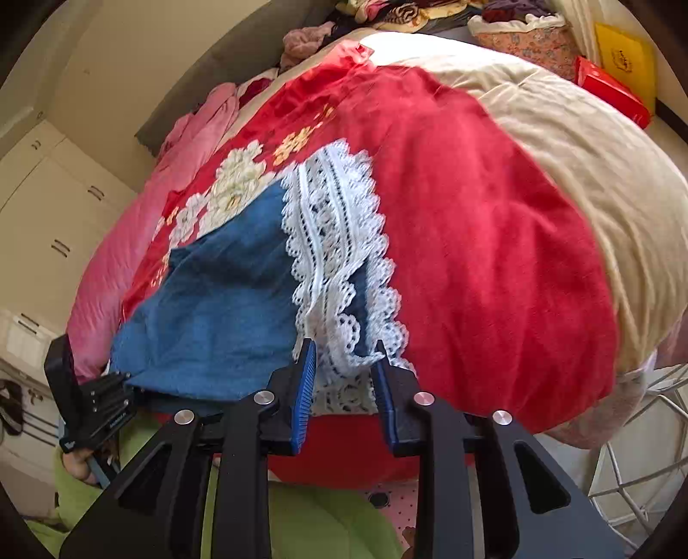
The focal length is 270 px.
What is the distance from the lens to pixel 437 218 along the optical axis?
14.3cm

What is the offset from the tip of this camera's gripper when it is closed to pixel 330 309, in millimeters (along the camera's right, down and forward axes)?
(-8, -21, 18)

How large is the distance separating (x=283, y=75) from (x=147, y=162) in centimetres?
190.5

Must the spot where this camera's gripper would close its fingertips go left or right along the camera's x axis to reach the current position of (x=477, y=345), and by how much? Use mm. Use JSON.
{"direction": "right", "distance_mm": 63}

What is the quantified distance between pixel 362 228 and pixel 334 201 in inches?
1.31

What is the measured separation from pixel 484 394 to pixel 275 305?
5.97 inches

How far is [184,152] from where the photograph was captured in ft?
2.84

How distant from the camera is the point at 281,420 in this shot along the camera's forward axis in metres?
0.07

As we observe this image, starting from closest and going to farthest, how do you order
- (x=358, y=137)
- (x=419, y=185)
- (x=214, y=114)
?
(x=419, y=185), (x=358, y=137), (x=214, y=114)

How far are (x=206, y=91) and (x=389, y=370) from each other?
7.910ft

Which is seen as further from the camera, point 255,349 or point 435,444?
point 255,349

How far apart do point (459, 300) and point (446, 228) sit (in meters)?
0.04

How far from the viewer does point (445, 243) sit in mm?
135

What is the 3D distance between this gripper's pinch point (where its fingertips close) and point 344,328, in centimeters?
1.6

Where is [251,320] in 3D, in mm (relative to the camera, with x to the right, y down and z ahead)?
(-72, 30, 200)

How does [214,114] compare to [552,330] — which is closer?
[552,330]

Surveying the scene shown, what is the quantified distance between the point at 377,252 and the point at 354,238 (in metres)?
0.02

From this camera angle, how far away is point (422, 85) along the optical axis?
0.793 ft

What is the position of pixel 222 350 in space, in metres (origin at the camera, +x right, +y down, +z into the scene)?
(-0.103, 0.058, 0.206)

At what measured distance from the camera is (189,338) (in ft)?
0.79

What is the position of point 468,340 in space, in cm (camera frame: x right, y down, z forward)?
(6.0, 2.8, 11.3)

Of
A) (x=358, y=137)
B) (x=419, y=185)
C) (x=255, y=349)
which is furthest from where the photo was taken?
(x=358, y=137)

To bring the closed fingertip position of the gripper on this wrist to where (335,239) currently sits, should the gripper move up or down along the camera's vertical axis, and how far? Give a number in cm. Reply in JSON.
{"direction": "up", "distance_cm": 6.4}

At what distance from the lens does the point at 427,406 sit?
0.232 feet

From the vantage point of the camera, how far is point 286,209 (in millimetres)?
201

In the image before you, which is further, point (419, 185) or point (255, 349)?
point (255, 349)

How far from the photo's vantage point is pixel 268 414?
0.233 feet
